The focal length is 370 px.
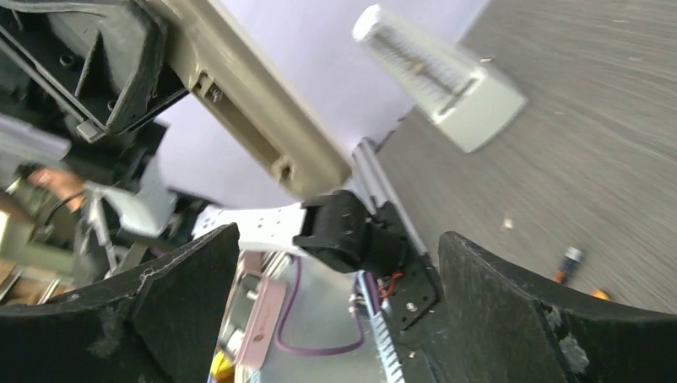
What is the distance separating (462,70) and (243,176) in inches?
19.02

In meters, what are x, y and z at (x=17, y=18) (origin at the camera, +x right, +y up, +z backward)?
(-0.148, 0.080, -0.170)

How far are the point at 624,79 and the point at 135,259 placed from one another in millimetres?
624

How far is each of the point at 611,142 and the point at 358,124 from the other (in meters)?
0.468

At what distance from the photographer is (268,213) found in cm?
47.4

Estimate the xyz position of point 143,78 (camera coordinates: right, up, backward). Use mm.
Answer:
(-86, 50, -162)

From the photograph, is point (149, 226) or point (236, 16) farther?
point (236, 16)

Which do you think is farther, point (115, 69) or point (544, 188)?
point (544, 188)

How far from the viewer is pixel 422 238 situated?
480 millimetres

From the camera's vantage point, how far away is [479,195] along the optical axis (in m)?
0.425

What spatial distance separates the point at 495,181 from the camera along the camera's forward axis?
0.413 metres

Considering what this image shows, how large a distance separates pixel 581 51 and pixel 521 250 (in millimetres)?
222

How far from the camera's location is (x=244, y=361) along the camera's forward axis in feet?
2.372

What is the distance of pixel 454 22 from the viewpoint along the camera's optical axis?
0.631 meters

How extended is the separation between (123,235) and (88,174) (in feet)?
0.810

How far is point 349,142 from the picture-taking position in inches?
29.60

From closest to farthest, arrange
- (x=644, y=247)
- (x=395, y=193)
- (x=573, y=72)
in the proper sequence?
(x=644, y=247), (x=573, y=72), (x=395, y=193)

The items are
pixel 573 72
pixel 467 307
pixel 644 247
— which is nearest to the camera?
pixel 467 307

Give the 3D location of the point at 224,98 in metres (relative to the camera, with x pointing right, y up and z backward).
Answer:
(-0.051, 0.042, -0.165)

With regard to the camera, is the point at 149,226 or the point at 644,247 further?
the point at 149,226

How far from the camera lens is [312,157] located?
159mm

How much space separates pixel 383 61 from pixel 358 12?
0.253 meters

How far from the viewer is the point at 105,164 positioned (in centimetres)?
30.9
